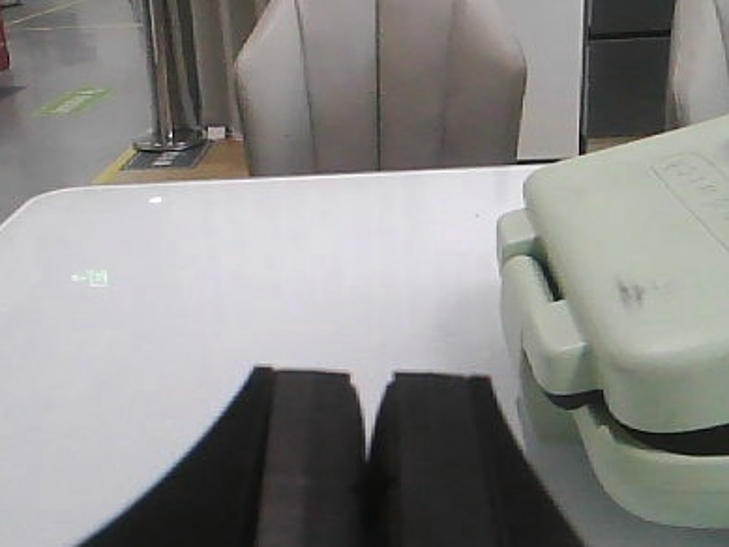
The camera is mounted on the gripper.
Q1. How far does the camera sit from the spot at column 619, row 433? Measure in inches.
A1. That's 14.6 inches.

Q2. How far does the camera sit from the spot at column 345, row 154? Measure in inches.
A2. That's 62.4 inches.

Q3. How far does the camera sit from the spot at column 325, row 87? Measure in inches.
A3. That's 60.8 inches.

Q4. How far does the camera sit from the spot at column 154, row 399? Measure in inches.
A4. That's 21.2 inches.

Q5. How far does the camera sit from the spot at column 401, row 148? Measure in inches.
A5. That's 61.8 inches.

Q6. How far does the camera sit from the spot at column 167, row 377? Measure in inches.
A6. That's 22.2 inches.

